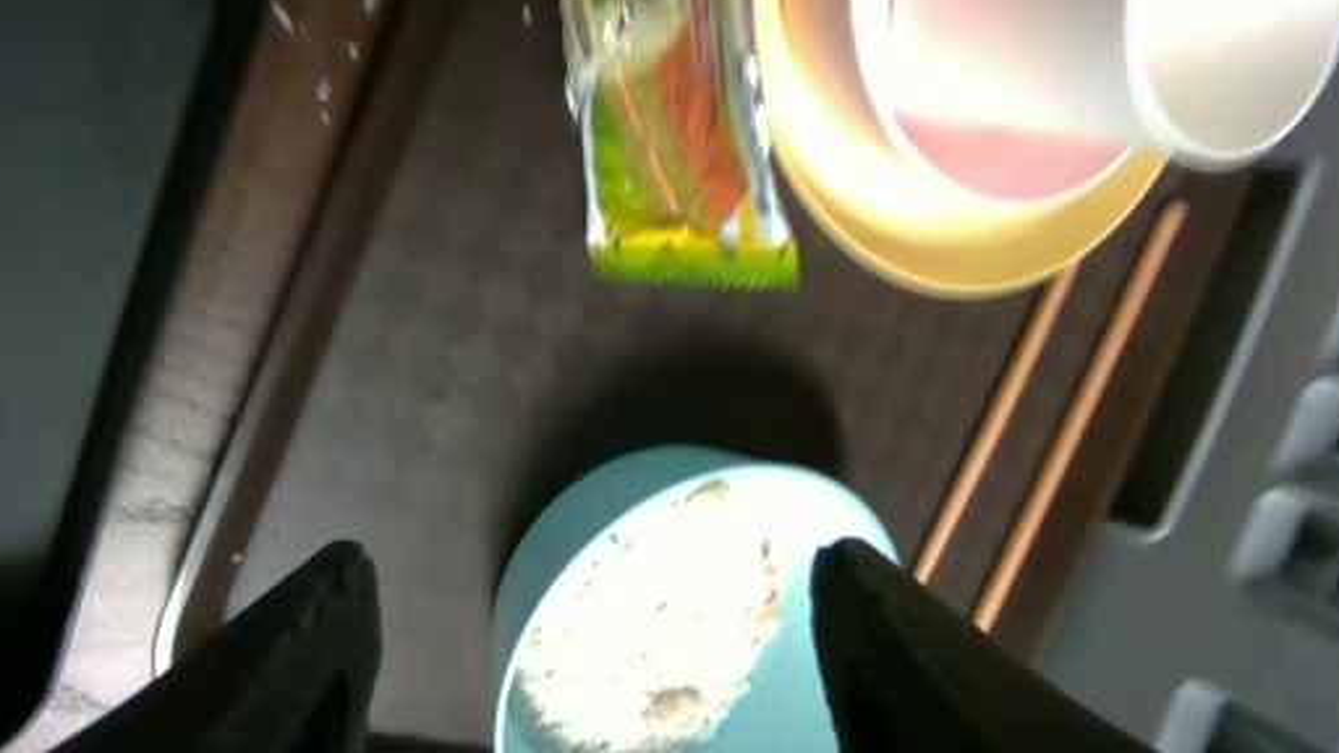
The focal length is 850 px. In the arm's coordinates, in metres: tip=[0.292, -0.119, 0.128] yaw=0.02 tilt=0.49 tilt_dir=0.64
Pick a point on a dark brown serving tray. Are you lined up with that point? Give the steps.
Dark brown serving tray: at (474, 369)
Where the gripper would land: (377, 326)
Offset right in the image ≈ 0.025 m
Offset up in the image ≈ -0.013 m
Image right, in the arm's axes = (cos(yaw), sin(yaw)) = (cos(0.02), sin(0.02)) = (1.000, 0.020)
Image up, in the arm's axes = (-sin(yaw), cos(yaw)) = (-0.020, 1.000)
Move = offset right * image right + offset up * image up = 0.025 * (1.000, 0.020) + (-0.013) * (-0.020, 1.000) = (0.025, -0.012) m
Target = tip + move = (0.292, -0.119) + (0.025, -0.012) = (0.317, -0.131) m
Distance to move = sqrt(0.025^2 + (-0.012)^2) = 0.028 m
Lined up (within 0.02 m)? 0.028 >= 0.02, so no
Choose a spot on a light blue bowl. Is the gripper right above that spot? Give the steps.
Light blue bowl: at (639, 479)
Where the gripper would land: (377, 326)
Offset right in the image ≈ 0.063 m
Offset up in the image ≈ -0.042 m
Image right, in the arm's axes = (cos(yaw), sin(yaw)) = (cos(0.02), sin(0.02)) = (1.000, 0.020)
Image up, in the arm's axes = (-sin(yaw), cos(yaw)) = (-0.020, 1.000)
Move = offset right * image right + offset up * image up = 0.063 * (1.000, 0.020) + (-0.042) * (-0.020, 1.000) = (0.064, -0.041) m
Target = tip + move = (0.292, -0.119) + (0.064, -0.041) = (0.356, -0.160) m
Distance to move = sqrt(0.064^2 + (-0.041)^2) = 0.076 m
Lined up (within 0.02 m)? 0.076 >= 0.02, so no
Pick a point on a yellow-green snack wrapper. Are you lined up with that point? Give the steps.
Yellow-green snack wrapper: at (662, 84)
Where the gripper would land: (377, 326)
Offset right in the image ≈ 0.068 m
Offset up in the image ≈ 0.062 m
Image right, in the arm's axes = (cos(yaw), sin(yaw)) = (cos(0.02), sin(0.02)) = (1.000, 0.020)
Image up, in the arm's axes = (-sin(yaw), cos(yaw)) = (-0.020, 1.000)
Move = offset right * image right + offset up * image up = 0.068 * (1.000, 0.020) + 0.062 * (-0.020, 1.000) = (0.067, 0.063) m
Target = tip + move = (0.292, -0.119) + (0.067, 0.063) = (0.359, -0.056) m
Distance to move = sqrt(0.067^2 + 0.063^2) = 0.092 m
Lined up (within 0.02 m)? 0.092 >= 0.02, so no
